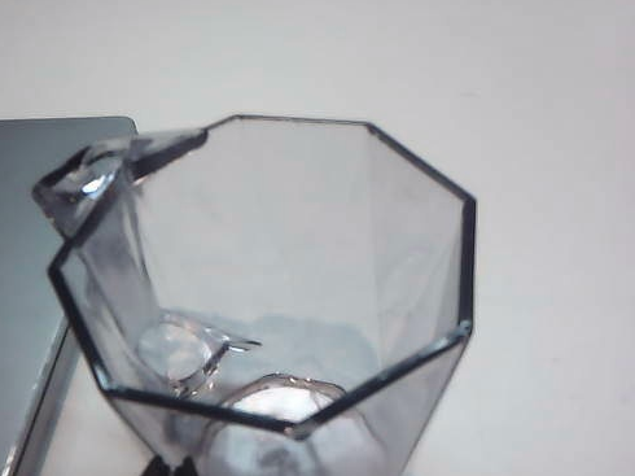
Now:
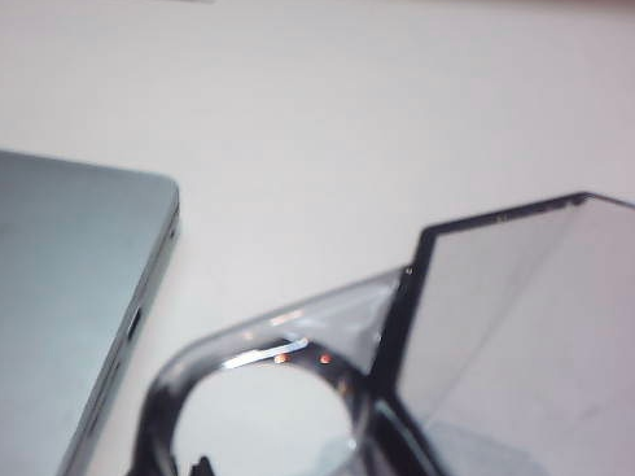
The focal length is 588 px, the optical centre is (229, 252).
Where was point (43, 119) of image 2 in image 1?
[35, 93]
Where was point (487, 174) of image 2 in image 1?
[386, 65]
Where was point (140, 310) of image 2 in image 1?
hidden
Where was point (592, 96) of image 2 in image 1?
out of view
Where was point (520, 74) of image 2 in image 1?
out of view
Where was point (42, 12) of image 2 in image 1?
[19, 13]
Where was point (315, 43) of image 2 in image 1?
out of view
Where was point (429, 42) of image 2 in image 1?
out of view
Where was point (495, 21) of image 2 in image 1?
out of view
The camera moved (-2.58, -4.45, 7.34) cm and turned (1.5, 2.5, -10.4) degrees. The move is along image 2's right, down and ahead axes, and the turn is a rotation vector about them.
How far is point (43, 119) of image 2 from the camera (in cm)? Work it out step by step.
Same point in image 1: (35, 93)
Lens distortion: small
With the camera's turn undone = (35, 93) rotated by (-1.5, -2.5, 10.4) degrees = (39, 72)
Shift in y = 72 - 119 = -47 px
Pixels from centre = 72 - 252 = -180 px
Depth = (focal length · move down - pixels from centre · move ahead) / shift = (588 · (-4.45) - (-180) · 7.34) / (-47) = (-2616.6 - (-1321.2)) / (-47) = -1295.4 / (-47) = 27.6 cm
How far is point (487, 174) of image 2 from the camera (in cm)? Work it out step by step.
Same point in image 1: (386, 65)
Lens distortion: small
With the camera's turn undone = (386, 65) rotated by (-1.5, -2.5, 10.4) degrees = (387, 112)
Shift in x = 387 - 487 = -100 px
Pixels from centre = 387 - 229 = 158 px
Depth = (focal length · move right - pixels from centre · move ahead) / shift = (588 · (-2.58) - 158 · 7.34) / (-100) = (-1517.04 - 1159.72) / (-100) = -2676.76 / (-100) = 26.8 cm
